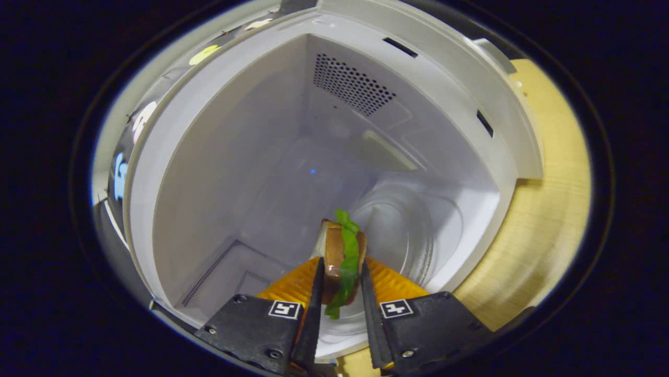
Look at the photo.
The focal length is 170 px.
From the lens, the surface at (x=445, y=277) is about 0.097 metres away.
The surface at (x=284, y=163) and the surface at (x=386, y=306) differ in depth, and the closer of them is the surface at (x=386, y=306).
The surface at (x=376, y=285) sits 0.091 metres from the camera.
